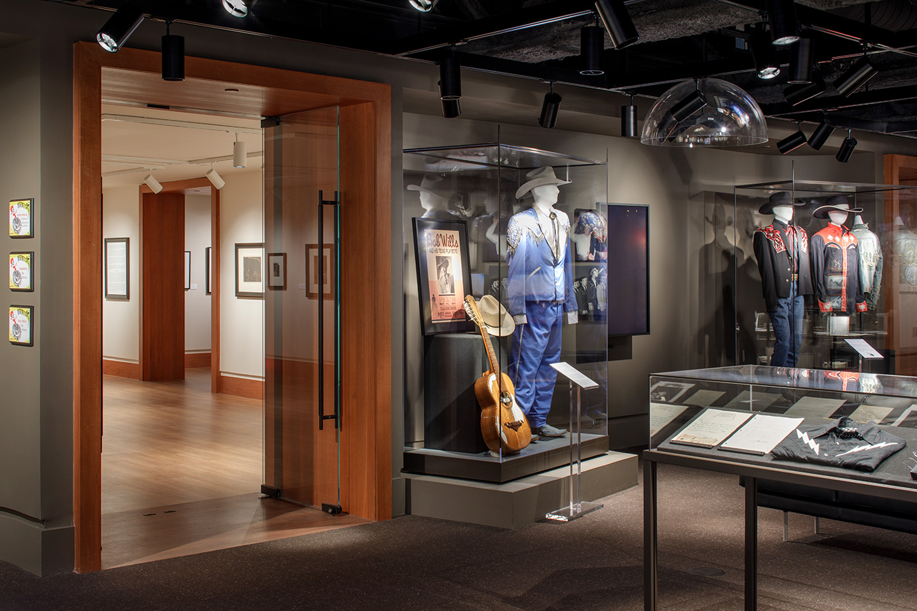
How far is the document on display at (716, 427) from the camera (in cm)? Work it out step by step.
Edge pixels: (671, 442), (751, 413)
True size ≈ 34.8 cm
Size in pixels = √((751 − 671)² + (442 − 413)²) = 85 px
Focal length ≈ 820 px
Depth = focal length × true size ÷ size in pixels = 820 × 34.8 ÷ 85 = 335.7 cm
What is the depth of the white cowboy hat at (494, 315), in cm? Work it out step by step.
Edge pixels: (487, 294), (504, 336)
True size ≈ 28.8 cm
Size in pixels = √((504 − 487)² + (336 − 294)²) = 45 px
Depth = focal length × true size ÷ size in pixels = 820 × 28.8 ÷ 45 = 524.8 cm
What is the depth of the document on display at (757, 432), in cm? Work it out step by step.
Edge pixels: (720, 448), (804, 418)
True size ≈ 34.5 cm
Size in pixels = √((804 − 720)² + (448 − 418)²) = 89 px
Depth = focal length × true size ÷ size in pixels = 820 × 34.5 ÷ 89 = 317.9 cm
